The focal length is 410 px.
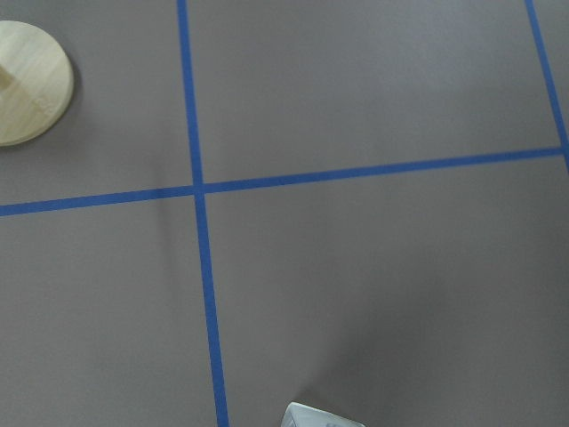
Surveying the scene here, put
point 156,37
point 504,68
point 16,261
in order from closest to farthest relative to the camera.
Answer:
1. point 16,261
2. point 156,37
3. point 504,68

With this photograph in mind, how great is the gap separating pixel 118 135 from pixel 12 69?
4.55 inches

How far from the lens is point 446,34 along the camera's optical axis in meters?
0.463

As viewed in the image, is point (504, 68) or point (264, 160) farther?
point (504, 68)

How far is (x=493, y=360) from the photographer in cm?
40.3

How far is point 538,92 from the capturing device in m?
0.462

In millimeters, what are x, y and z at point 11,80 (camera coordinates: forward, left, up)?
(392, 261, 129)

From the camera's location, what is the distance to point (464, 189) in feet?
1.418

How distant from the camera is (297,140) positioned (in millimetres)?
423

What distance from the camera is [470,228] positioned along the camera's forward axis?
42.5 centimetres

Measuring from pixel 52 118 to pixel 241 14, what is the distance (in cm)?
21.9

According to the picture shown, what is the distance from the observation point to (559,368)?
16.06 inches

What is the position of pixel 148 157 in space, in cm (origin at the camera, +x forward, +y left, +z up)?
(40.5, 13.4, 5.7)

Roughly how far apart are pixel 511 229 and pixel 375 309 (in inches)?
6.63

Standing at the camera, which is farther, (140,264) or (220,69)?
(220,69)

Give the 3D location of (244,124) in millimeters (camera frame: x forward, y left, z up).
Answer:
(421, 42, 92)

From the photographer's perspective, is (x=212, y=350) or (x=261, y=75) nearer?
(x=212, y=350)

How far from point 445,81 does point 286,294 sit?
288mm

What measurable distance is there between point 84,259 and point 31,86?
174 millimetres

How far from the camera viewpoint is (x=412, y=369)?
0.394 metres

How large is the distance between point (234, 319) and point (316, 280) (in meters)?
0.086

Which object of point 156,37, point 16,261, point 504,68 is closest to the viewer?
point 16,261

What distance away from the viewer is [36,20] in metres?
0.418
